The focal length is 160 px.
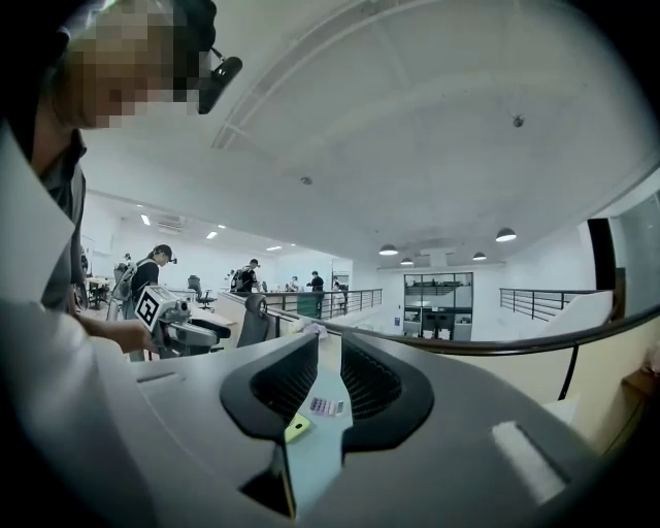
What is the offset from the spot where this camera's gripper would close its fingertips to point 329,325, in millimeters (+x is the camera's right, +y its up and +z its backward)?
(-9, -370, -806)

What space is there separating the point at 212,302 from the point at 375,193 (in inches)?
228.56

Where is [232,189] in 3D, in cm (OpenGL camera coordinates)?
(-173.9, 118.4, -232.2)

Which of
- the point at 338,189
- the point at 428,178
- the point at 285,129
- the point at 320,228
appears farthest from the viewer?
the point at 320,228

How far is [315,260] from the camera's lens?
18.538 ft

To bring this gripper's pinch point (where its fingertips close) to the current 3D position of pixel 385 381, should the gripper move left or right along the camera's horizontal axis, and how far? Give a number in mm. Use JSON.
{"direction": "right", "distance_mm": 32}

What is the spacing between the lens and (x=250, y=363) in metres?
0.060

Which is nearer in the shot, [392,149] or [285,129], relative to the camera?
[285,129]

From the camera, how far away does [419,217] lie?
4.177 metres

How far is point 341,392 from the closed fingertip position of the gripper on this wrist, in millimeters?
800

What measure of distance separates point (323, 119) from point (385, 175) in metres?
1.663

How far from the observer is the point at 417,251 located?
223.28 inches

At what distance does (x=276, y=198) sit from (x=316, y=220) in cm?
115.5

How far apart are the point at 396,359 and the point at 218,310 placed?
9.341 ft

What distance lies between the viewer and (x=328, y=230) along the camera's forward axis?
4.195 m

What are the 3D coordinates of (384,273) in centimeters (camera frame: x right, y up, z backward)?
(238.4, -77.3, -688.1)

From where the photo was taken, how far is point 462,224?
4091 millimetres

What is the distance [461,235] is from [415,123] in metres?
4.757

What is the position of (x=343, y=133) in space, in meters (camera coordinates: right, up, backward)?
(0.188, 1.966, -2.092)

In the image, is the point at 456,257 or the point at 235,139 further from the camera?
the point at 456,257

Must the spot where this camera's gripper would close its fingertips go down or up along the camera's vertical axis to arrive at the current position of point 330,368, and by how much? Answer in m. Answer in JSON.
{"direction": "down", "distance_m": 0.634}

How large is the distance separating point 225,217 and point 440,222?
5564mm

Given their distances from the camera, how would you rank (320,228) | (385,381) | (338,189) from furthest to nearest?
(320,228) > (338,189) > (385,381)

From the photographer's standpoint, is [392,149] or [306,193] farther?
[306,193]

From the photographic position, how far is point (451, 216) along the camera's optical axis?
3836mm

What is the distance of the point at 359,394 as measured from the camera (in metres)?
0.074

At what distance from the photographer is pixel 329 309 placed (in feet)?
15.062
